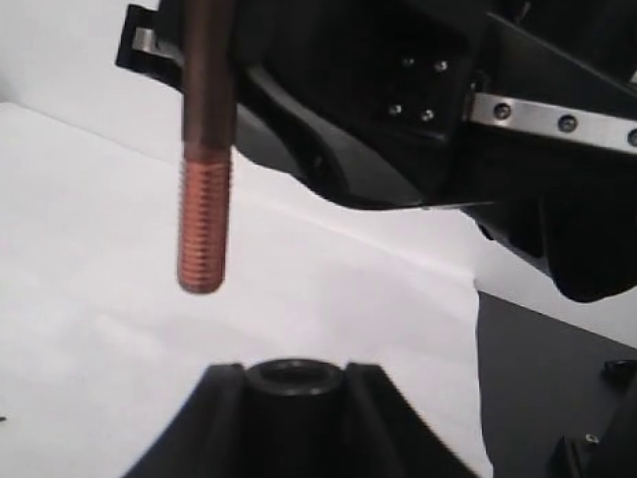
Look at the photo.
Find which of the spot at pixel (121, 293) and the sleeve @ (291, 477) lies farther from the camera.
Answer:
The spot at pixel (121, 293) is the farther one.
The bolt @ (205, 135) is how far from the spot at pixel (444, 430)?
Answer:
Around 35.5 centimetres, point to point.
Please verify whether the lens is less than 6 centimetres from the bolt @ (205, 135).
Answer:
no
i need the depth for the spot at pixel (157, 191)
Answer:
Roughly 68.1 centimetres.
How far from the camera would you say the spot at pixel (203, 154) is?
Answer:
Roughly 11.5 centimetres from the viewpoint.
